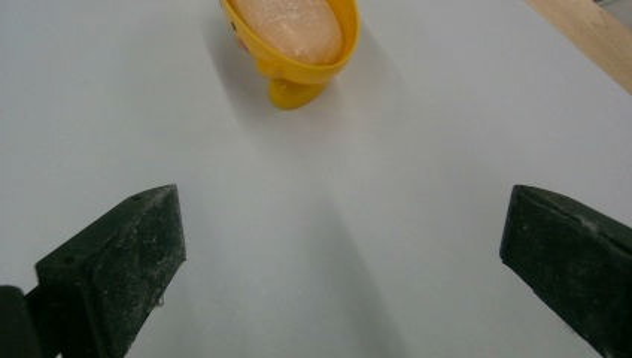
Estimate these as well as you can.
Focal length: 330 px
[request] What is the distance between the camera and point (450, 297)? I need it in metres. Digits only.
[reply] 0.166
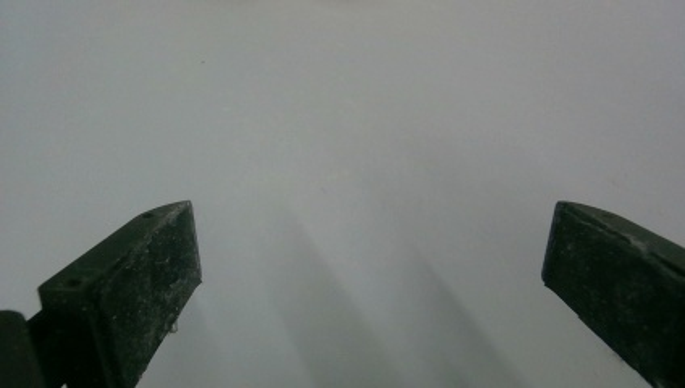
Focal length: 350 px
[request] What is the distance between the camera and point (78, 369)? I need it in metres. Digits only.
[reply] 0.059
